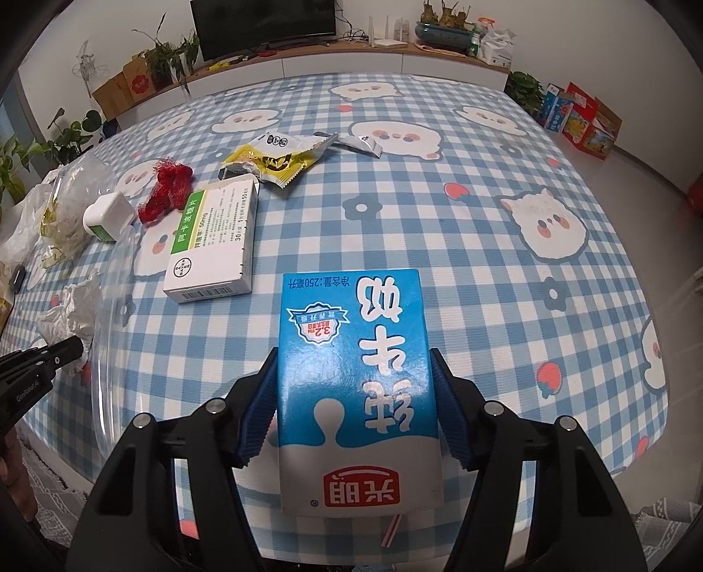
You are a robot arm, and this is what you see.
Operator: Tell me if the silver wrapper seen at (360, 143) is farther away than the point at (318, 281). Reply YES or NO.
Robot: YES
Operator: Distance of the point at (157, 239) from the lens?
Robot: Approximately 19.4 centimeters
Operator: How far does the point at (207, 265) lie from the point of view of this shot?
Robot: Approximately 15.3 centimeters
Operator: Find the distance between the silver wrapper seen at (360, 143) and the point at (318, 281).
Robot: Approximately 17.5 centimeters
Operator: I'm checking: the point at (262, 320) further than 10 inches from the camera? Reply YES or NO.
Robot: NO
